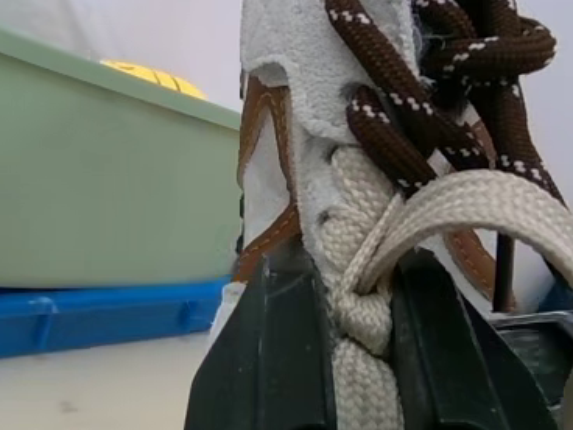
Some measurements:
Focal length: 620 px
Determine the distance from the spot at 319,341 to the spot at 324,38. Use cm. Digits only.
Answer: 4.5
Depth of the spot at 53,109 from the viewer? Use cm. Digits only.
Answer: 38.1
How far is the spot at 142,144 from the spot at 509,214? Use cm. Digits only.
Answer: 38.8
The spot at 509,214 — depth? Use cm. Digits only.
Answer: 6.6
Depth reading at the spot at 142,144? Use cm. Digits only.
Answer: 43.0
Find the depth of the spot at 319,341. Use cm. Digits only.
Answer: 6.3
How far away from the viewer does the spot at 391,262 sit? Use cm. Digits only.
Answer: 7.3
